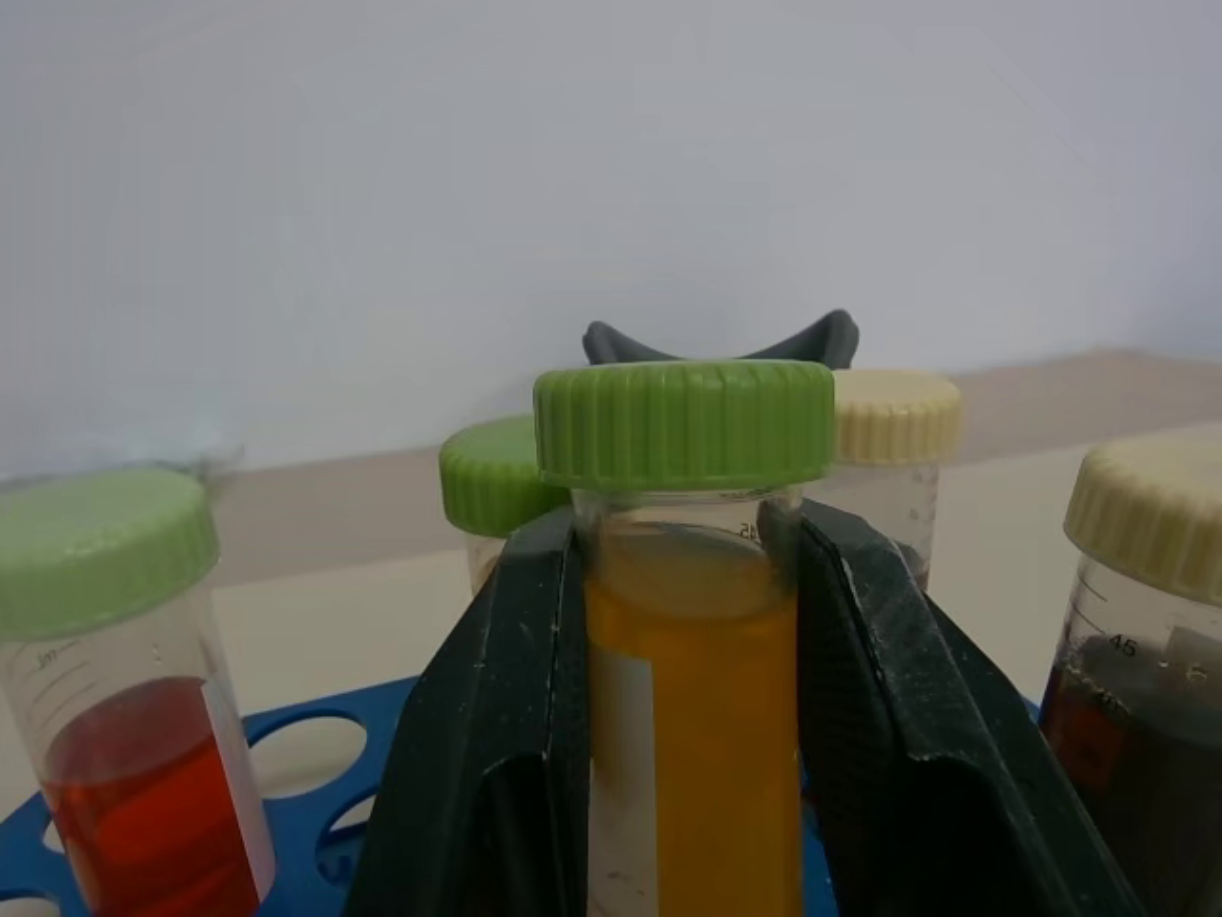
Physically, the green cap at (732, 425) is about 3 centimetres in length.
